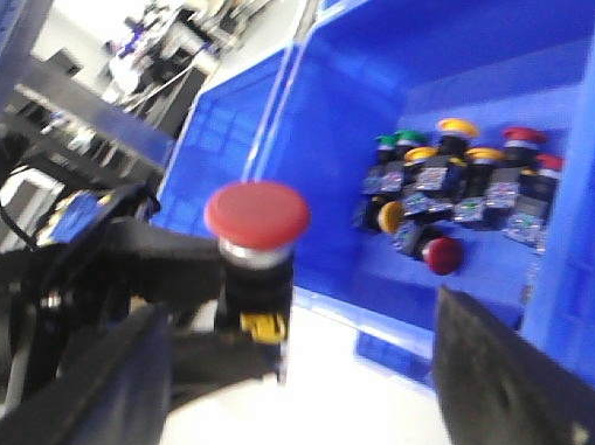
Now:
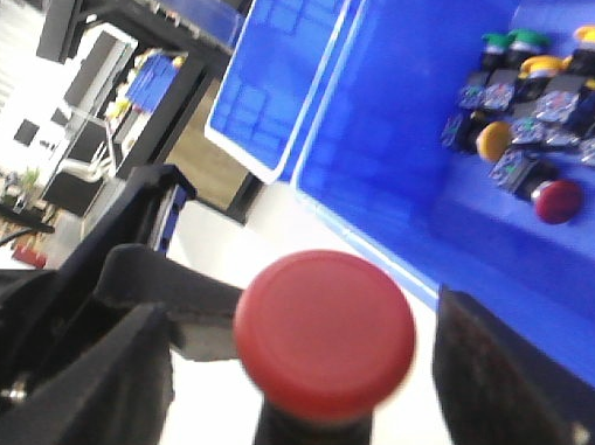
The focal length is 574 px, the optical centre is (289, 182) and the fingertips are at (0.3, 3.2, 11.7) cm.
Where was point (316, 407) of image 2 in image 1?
[253, 240]
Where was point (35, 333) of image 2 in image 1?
[58, 271]
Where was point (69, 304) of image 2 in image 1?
[78, 259]
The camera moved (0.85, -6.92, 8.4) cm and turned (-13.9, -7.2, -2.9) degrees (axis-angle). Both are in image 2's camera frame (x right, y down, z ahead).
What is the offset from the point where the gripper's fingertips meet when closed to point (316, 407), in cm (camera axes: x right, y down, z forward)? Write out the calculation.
Match in image 1: (253, 240)
Lens distortion: small
With the camera's turn undone = (253, 240) rotated by (13.9, 7.2, 2.9) degrees = (326, 100)
Parallax in y = 100 − 407 = -307 px
Pixels from centre = 100 − 182 = -82 px
Depth = (focal length × move down − pixels from centre × move ahead) ÷ parallax = (574 × (-6.92) − (-82) × 8.4) ÷ (-307) = (-3972.08 − (-688.8)) ÷ (-307) = -3283.28 ÷ (-307) = 10.7 cm
Right of the camera = (x − centre x) × depth ÷ focal length = (316 − 289) × 10.7 ÷ 574 = 0.5 cm
Down from the camera = (y − centre y) × depth ÷ focal length = (407 − 182) × 10.7 ÷ 574 = 4.2 cm
Offset = (right, down, depth) − fingertips = (0.5, 4.2, 10.7) − (0.3, 3.2, 11.7) = (0.2, 1.0, -1.0) cm
Would closing now pinch that exact spot? yes
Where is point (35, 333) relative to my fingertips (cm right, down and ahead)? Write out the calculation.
Match in image 1: (58, 271)
Lens distortion: small
With the camera's turn undone = (58, 271) rotated by (13.9, 7.2, 2.9) degrees = (139, 121)
Parallax in y = 121 − 333 = -212 px
Pixels from centre = 121 − 182 = -61 px
Depth = (focal length × move down − pixels from centre × move ahead) ÷ parallax = (574 × (-6.92) − (-61) × 8.4) ÷ (-212) = (-3972.08 − (-512.4)) ÷ (-212) = -3459.68 ÷ (-212) = 16.3 cm
Right of the camera = (x − centre x) × depth ÷ focal length = (35 − 289) × 16.3 ÷ 574 = -7.2 cm
Down from the camera = (y − centre y) × depth ÷ focal length = (333 − 182) × 16.3 ÷ 574 = 4.3 cm
Offset = (right, down, depth) − fingertips = (-7.2, 4.3, 16.3) − (0.3, 3.2, 11.7) = (-7.5, 1.1, 4.6) cm
Would closing now pinch that exact spot? no
